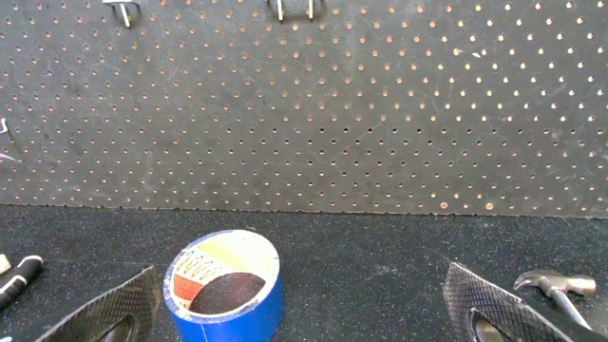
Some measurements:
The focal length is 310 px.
Direction to move the gripper sideways, away from the hammer at (x=554, y=283): left.
Which way the hammer at (x=554, y=283) moves to reach the tape roll at (x=233, y=256), left or right in the image: left.
best vertical move in the frame to get away from the hammer at (x=554, y=283): up
